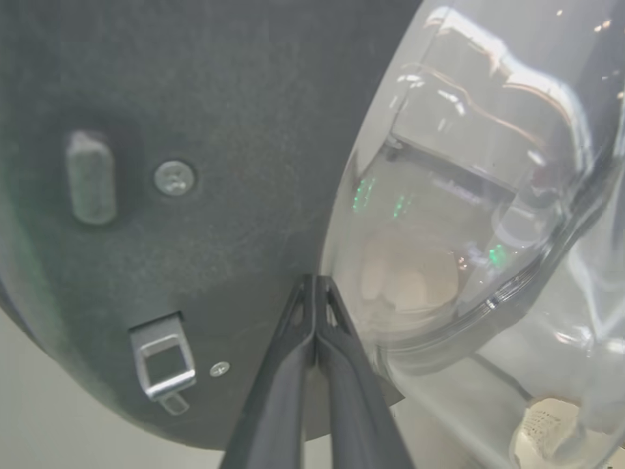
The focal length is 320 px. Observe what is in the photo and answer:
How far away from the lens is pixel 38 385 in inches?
16.09

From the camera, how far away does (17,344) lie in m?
0.445

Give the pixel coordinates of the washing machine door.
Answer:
(187, 84)

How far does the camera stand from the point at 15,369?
0.417 m

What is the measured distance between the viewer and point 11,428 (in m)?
0.367
